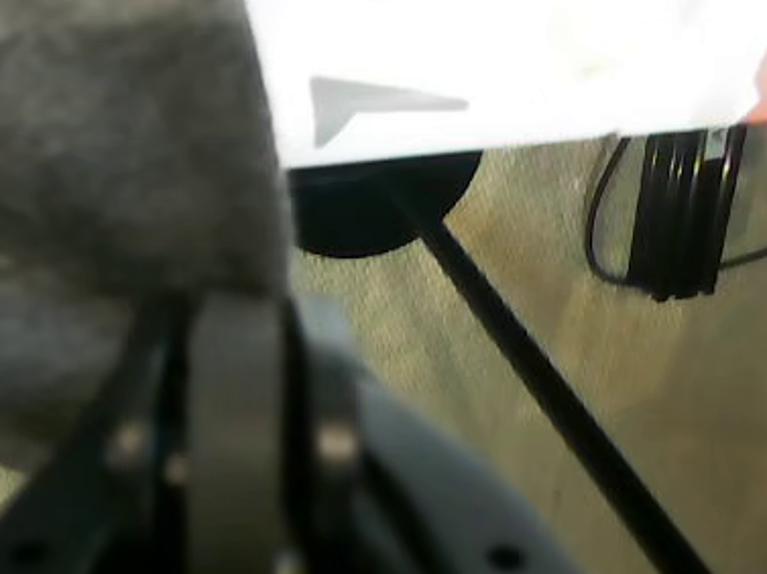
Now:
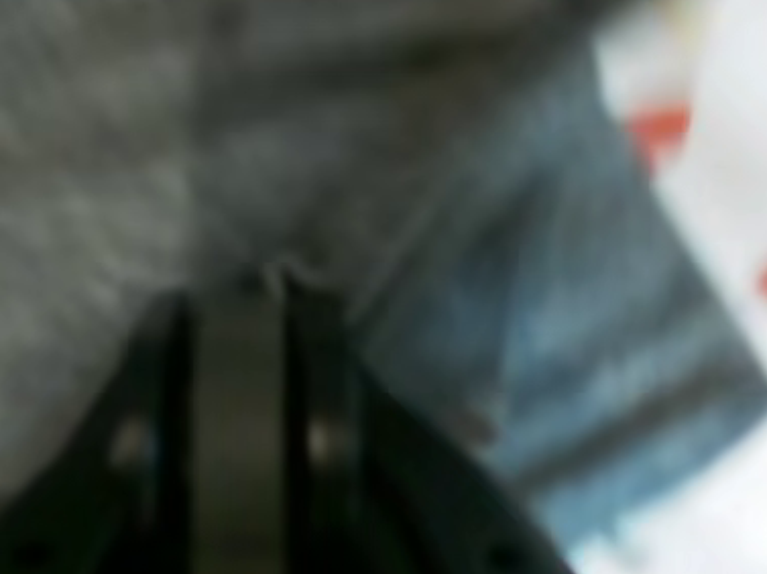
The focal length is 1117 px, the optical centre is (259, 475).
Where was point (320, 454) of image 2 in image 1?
on the gripper
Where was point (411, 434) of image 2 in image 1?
on the gripper
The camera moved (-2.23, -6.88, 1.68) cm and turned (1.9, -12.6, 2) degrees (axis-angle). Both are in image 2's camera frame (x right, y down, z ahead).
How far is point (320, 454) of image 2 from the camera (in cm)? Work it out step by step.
Same point in image 1: it moves with the camera, so can't triangulate
Depth ≈ 9.0 cm
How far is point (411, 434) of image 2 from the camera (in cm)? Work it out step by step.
Same point in image 1: it moves with the camera, so can't triangulate
Depth ≈ 9.5 cm
